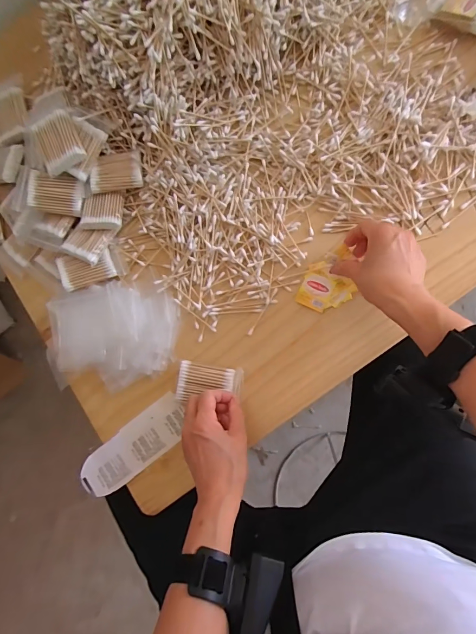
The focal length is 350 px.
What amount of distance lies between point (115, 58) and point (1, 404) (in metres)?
1.061

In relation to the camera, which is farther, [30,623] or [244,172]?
[30,623]

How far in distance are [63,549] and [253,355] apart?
0.922 meters

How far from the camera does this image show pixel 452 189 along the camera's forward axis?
42.9 cm

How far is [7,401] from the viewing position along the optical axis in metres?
1.094

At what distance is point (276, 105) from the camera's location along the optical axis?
0.481 m

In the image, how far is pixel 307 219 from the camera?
461 millimetres

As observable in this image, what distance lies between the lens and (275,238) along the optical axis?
45.0 cm

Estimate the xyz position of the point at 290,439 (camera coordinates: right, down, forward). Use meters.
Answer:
(0.135, 0.314, 0.900)

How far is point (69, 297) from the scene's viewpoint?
480 mm

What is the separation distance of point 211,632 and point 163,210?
455 millimetres

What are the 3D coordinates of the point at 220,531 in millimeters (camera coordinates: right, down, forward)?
(-16, 199, 326)

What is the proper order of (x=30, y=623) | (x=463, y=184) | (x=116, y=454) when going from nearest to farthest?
1. (x=463, y=184)
2. (x=116, y=454)
3. (x=30, y=623)

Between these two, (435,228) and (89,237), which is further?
(89,237)

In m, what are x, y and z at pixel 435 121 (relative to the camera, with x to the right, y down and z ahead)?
(0.240, -0.238, 0.429)

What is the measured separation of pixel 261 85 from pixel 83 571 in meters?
1.230

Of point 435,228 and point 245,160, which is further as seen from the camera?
point 245,160

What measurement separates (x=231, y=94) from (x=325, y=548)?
1.863 feet

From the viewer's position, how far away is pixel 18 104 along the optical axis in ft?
1.692

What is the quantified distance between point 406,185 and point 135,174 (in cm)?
35.2

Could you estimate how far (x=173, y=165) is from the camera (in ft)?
1.547

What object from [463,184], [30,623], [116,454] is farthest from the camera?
[30,623]

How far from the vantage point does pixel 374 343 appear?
1.418ft
